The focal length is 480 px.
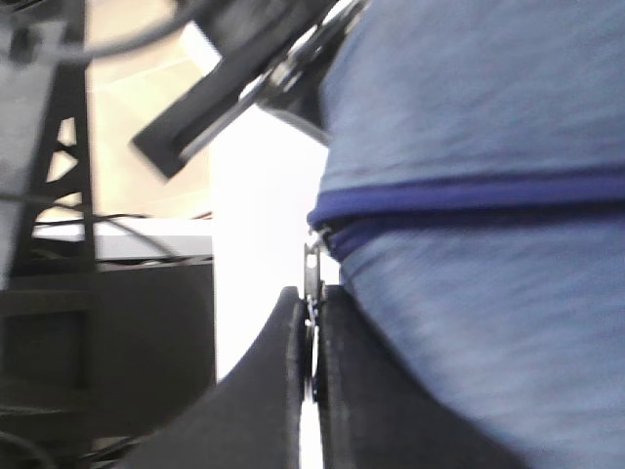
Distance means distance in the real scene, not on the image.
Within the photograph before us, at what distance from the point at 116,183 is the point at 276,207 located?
119.9 centimetres

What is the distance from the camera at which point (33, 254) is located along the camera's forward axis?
39.0 cm

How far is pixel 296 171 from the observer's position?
0.32 metres

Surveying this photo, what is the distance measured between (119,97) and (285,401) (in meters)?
1.55

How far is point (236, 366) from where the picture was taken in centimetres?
8.2

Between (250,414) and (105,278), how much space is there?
36.6 centimetres

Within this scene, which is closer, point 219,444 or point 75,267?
point 219,444

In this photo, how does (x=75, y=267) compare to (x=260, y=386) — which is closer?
(x=260, y=386)

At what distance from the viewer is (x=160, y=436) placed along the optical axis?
6.2cm

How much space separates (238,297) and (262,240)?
0.131 ft

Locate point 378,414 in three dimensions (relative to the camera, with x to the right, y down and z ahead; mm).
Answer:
(9, 28, 67)

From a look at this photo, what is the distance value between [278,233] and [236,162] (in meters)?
0.07

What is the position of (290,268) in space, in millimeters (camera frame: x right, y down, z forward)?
(-15, 33, 303)

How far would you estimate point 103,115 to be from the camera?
1.47 m

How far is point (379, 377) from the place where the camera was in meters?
0.08

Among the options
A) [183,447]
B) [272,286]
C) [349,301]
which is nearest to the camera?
[183,447]

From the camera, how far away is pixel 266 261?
31.1cm

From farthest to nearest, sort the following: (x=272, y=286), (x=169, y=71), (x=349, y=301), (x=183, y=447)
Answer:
(x=169, y=71)
(x=272, y=286)
(x=349, y=301)
(x=183, y=447)

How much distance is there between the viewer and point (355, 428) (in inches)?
2.52

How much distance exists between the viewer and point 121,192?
1.36 m

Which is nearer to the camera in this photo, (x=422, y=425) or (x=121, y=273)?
(x=422, y=425)

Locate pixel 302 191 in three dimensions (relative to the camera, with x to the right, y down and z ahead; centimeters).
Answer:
(-0.8, -1.7, 31.2)

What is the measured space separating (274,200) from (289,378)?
24.5cm
